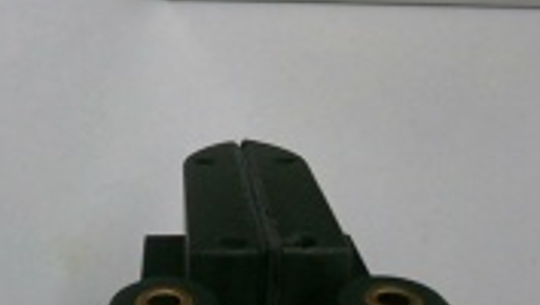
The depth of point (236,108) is 180 mm.
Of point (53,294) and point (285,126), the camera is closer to point (53,294).
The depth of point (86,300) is 142 mm.
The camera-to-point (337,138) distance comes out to 181 mm.
